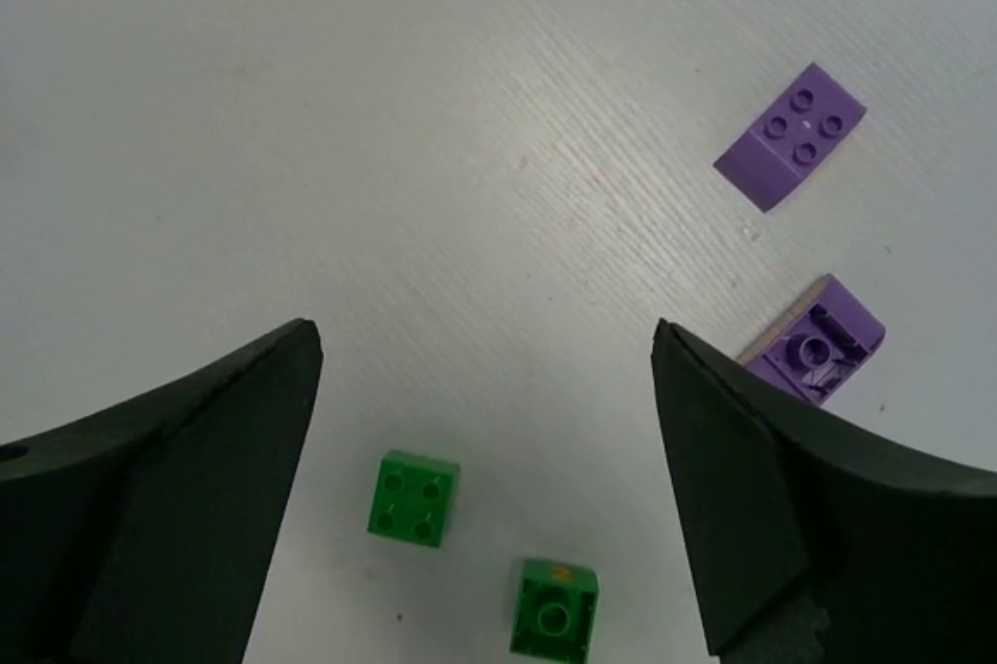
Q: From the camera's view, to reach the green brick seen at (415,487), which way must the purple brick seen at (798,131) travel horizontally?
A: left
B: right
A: A
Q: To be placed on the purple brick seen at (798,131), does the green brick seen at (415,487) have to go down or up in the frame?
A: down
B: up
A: B
